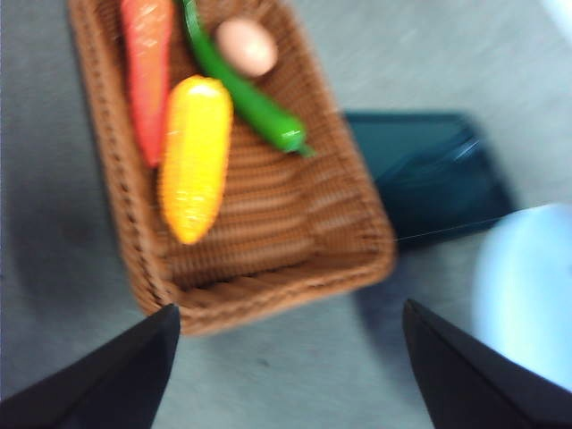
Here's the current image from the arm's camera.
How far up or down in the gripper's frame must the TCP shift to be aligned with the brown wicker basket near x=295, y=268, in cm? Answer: Down by 8.7 cm.
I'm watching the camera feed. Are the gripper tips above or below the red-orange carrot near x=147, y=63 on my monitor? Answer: Below.
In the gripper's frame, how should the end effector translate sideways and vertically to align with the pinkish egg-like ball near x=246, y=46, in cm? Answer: Left by 4.4 cm, up by 8.6 cm.
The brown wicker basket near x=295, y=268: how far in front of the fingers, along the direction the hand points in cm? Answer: About 19.2 cm.
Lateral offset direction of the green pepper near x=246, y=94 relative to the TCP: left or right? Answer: Left.
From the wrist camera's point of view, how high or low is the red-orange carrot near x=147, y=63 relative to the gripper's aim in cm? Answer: Up by 7.0 cm.
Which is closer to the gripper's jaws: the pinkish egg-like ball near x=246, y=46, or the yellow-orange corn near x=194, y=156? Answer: The yellow-orange corn.
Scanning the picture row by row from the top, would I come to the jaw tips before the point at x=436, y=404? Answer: Yes.
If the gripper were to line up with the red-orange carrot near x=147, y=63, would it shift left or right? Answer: Left.
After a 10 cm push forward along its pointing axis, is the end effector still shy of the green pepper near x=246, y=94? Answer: Yes.
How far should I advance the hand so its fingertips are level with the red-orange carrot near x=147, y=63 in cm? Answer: About 22.9 cm.
